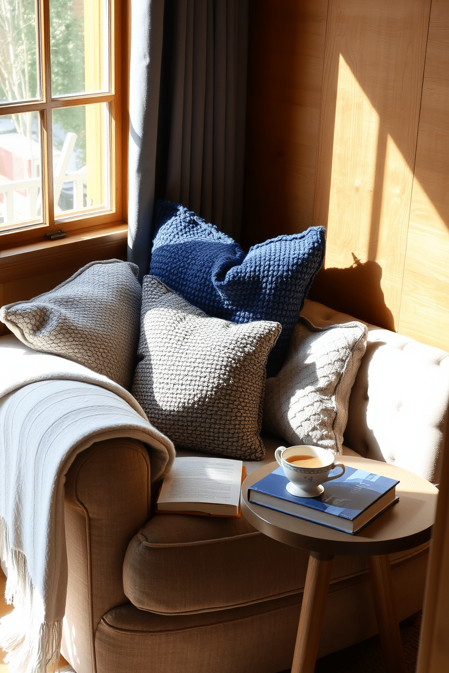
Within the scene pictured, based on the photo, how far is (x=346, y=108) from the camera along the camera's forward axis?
2337 mm

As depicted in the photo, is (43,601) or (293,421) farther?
(293,421)

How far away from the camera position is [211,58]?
245cm

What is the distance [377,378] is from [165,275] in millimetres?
693

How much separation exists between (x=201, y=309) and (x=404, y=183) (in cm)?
69

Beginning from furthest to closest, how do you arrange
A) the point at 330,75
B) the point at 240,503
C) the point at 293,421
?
the point at 330,75 → the point at 293,421 → the point at 240,503

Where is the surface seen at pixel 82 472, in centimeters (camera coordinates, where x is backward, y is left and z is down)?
(-152, 29, 27)

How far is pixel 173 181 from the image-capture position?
2460 millimetres

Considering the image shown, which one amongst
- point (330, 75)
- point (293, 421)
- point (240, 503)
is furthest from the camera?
point (330, 75)

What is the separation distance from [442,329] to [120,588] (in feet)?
3.85

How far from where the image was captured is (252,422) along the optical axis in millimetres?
1927

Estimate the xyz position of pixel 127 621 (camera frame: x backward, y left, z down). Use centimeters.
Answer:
(-159, 21, 60)

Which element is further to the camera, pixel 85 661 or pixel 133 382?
pixel 133 382

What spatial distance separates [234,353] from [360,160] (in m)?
0.81

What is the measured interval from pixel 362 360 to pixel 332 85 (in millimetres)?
886

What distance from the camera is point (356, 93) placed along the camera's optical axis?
7.53ft

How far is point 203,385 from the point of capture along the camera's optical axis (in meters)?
1.89

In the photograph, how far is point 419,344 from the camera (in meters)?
2.08

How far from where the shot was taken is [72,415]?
1.57 m

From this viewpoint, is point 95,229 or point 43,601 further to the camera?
point 95,229

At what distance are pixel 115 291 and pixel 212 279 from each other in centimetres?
28

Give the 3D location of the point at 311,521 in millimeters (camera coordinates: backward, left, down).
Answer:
(-1410, -162, 345)

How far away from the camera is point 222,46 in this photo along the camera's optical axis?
8.08ft
